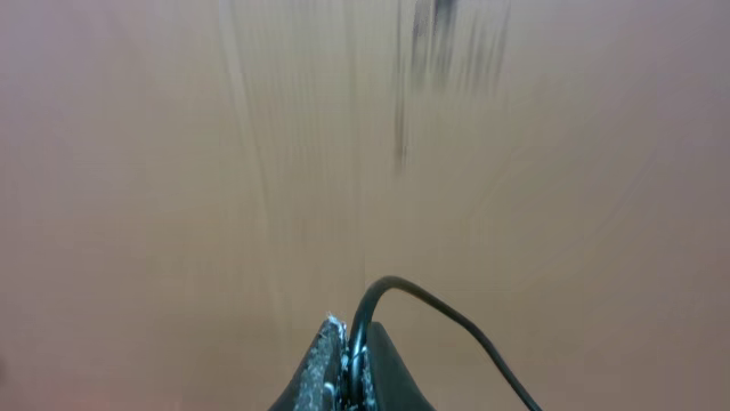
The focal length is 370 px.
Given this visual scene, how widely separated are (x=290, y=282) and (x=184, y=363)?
1.035 feet

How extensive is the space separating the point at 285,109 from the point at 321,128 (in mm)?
46

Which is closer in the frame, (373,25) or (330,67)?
(373,25)

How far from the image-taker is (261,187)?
48.2 centimetres

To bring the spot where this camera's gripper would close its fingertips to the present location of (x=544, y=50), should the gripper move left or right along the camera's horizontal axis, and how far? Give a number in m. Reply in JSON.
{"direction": "right", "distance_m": 0.177}

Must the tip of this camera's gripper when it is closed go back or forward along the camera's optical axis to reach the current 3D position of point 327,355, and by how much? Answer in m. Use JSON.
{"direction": "back", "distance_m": 0.022}

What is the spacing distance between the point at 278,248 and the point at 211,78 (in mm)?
237

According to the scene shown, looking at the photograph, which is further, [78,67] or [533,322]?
[533,322]

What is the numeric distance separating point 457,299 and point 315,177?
10.22 inches

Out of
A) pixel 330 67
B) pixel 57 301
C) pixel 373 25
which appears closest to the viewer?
pixel 373 25

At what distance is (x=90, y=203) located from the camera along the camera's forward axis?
0.542 m

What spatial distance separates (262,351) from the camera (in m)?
0.631

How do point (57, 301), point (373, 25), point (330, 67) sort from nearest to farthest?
point (373, 25) < point (330, 67) < point (57, 301)

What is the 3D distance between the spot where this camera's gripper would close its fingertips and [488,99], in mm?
351

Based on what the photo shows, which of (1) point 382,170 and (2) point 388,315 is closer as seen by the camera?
(1) point 382,170

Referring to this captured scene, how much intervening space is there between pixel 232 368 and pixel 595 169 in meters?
0.649

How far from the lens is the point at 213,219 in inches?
20.45

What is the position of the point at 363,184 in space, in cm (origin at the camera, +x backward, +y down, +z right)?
(-45.7, -2.4, 0.2)

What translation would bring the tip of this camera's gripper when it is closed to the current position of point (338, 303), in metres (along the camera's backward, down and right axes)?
(-0.459, 0.114, -0.035)

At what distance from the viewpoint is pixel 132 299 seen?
624mm

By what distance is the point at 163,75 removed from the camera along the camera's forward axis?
16.79 inches

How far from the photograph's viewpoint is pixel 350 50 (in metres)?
0.384

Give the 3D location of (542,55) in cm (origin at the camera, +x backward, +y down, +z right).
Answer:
(-35.8, -14.5, 17.6)

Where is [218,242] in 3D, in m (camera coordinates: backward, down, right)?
(-0.537, 0.056, -0.208)

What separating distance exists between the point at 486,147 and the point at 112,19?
1.430ft

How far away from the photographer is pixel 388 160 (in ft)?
1.433

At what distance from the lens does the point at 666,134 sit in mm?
372
